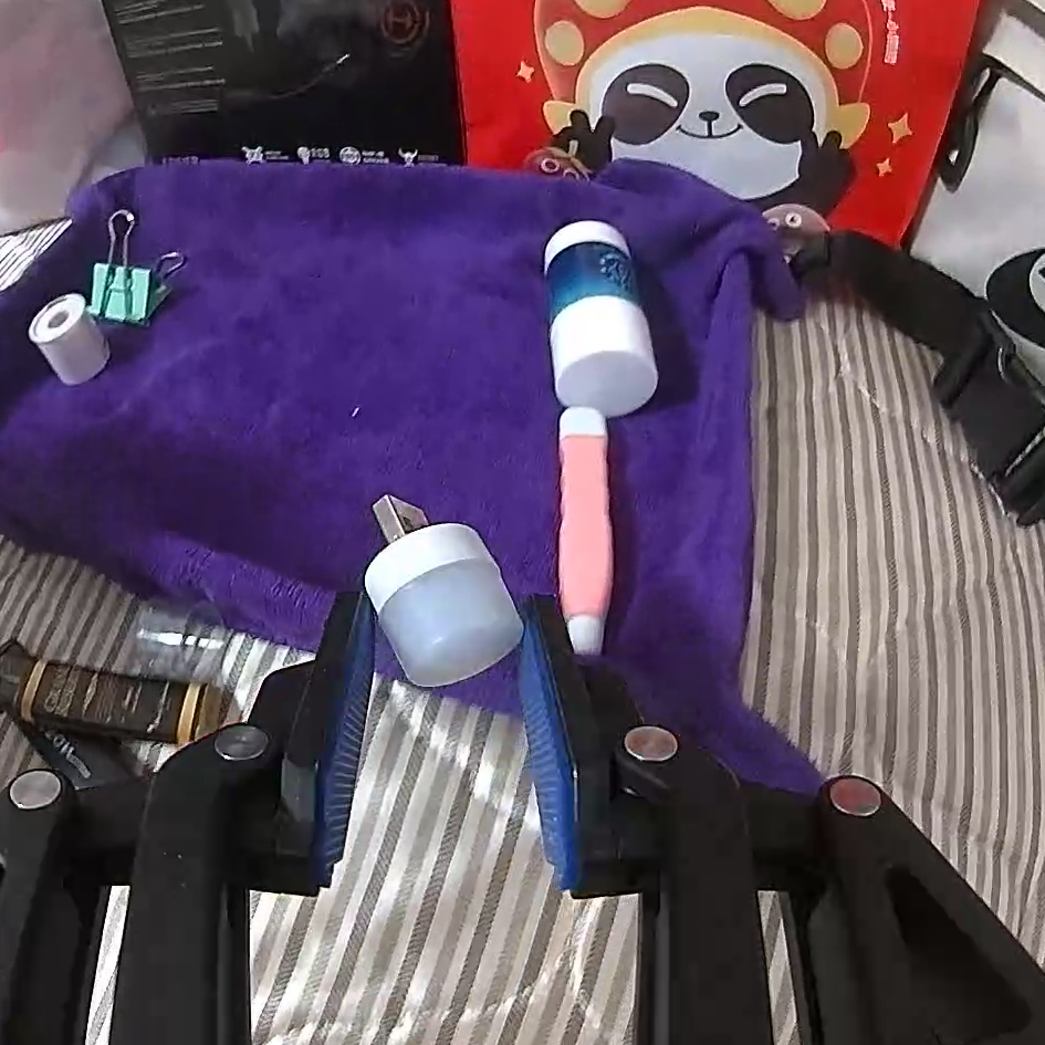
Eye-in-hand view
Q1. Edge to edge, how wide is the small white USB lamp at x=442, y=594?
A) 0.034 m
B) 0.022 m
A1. B)

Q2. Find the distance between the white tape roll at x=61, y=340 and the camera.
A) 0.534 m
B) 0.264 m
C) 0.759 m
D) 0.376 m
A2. B)

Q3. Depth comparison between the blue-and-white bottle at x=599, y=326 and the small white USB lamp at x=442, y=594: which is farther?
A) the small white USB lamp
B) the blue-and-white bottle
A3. B)

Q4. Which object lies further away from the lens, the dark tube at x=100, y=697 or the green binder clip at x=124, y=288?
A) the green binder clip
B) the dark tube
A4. A)

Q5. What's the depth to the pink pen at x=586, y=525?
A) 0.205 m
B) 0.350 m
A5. A)

